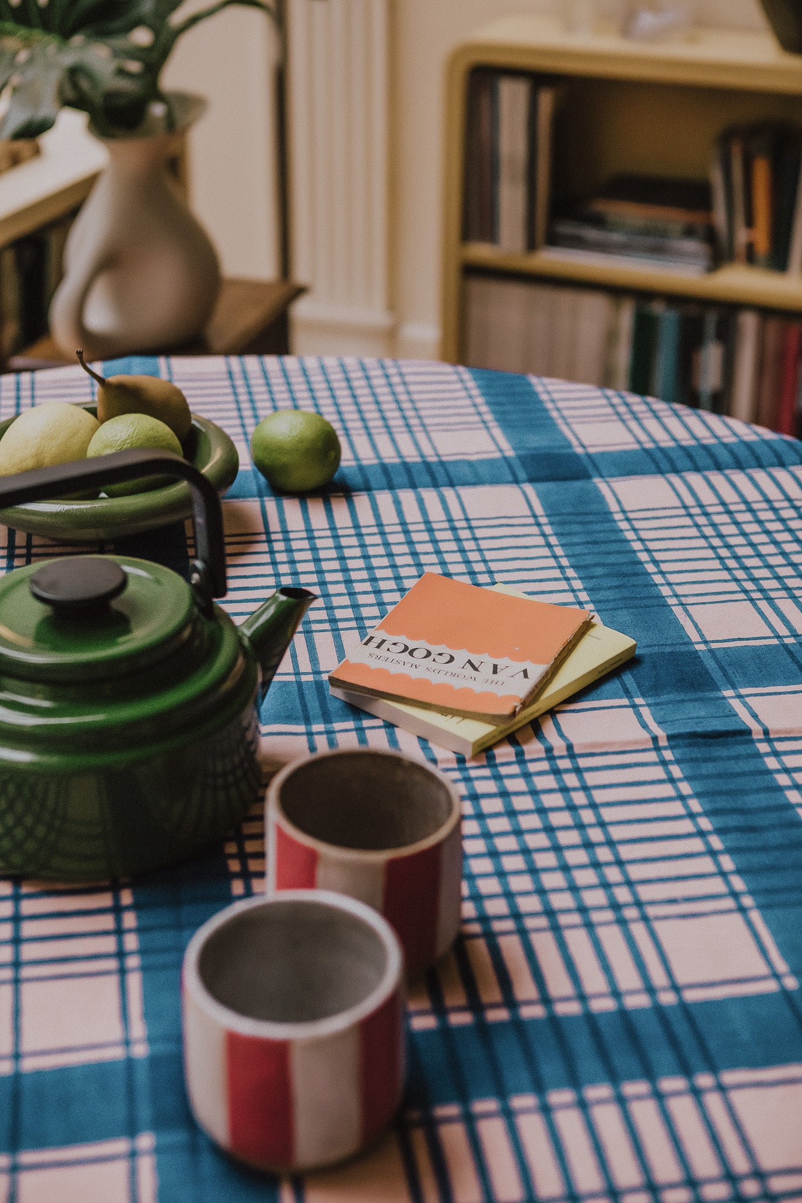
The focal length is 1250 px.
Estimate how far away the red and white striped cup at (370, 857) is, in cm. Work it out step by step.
Opposite edges: (408, 759), (409, 971)
Physical size ≈ 10.4 cm
Apparent size = √((409 - 408)² + (971 - 759)²) = 212 px
Distance = focal length · physical size / apparent size = 1250 · 10.4 / 212 = 61.3 cm
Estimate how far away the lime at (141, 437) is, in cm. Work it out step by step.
Opposite edges: (86, 453), (183, 453)
Physical size ≈ 7.7 cm
Apparent size = 183 - 86 = 97 px
Distance = focal length · physical size / apparent size = 1250 · 7.7 / 97 = 99.2 cm
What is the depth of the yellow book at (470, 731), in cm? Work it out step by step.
Opposite edges: (330, 688), (634, 640)
Physical size ≈ 20.2 cm
Apparent size = √((634 - 330)² + (688 - 640)²) = 308 px
Distance = focal length · physical size / apparent size = 1250 · 20.2 / 308 = 82.0 cm
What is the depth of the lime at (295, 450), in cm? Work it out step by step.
Opposite edges: (250, 449), (340, 449)
Physical size ≈ 8.0 cm
Apparent size = 340 - 250 = 90 px
Distance = focal length · physical size / apparent size = 1250 · 8.0 / 90 = 111.1 cm
